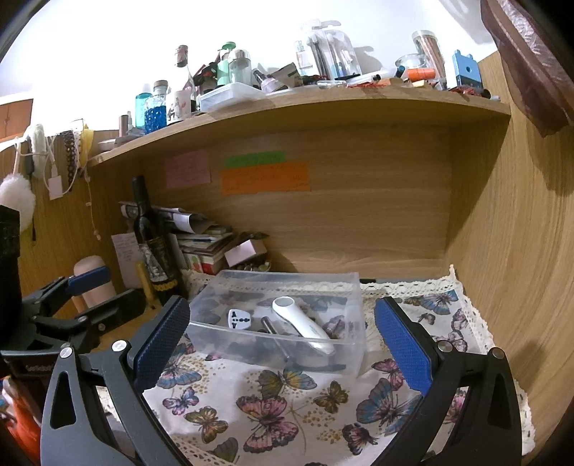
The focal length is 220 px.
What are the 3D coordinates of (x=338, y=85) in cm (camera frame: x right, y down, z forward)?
(6.4, -17.2, 20.0)

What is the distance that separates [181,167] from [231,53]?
320 millimetres

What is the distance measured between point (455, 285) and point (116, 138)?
2.333 ft

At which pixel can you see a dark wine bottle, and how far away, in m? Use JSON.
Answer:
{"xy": [153, 236], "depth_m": 0.384}

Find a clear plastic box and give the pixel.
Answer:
(353, 286)

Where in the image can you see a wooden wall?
[520,251]

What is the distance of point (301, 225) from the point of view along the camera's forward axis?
1.611 feet

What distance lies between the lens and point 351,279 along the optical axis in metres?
0.36

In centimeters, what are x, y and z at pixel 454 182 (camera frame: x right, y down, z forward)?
(35.9, -11.5, 34.5)

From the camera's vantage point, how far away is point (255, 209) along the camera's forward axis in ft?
1.66

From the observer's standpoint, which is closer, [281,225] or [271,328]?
[271,328]

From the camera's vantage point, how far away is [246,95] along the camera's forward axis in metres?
0.21

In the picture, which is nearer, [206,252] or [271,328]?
[271,328]

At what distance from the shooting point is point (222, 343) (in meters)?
0.28

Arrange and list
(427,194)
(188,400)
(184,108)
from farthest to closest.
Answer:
(427,194) > (184,108) > (188,400)

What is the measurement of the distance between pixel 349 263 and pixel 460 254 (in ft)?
0.84

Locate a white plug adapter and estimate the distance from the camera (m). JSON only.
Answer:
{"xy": [239, 318], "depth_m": 0.337}

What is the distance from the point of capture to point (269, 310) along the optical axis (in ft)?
1.33

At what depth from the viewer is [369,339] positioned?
0.30 meters

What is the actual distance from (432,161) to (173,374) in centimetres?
60.8

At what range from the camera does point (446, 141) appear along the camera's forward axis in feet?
1.09
